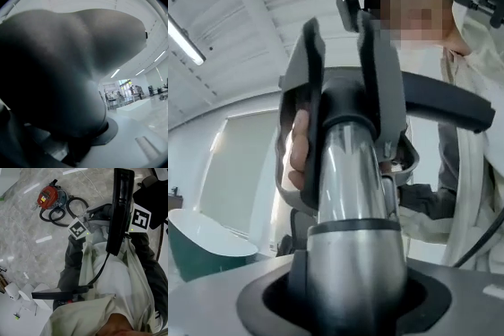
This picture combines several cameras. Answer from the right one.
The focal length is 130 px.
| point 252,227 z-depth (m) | 1.39 |
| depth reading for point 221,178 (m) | 1.94 |
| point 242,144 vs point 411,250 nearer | point 411,250 |
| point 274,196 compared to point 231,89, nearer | point 274,196 |
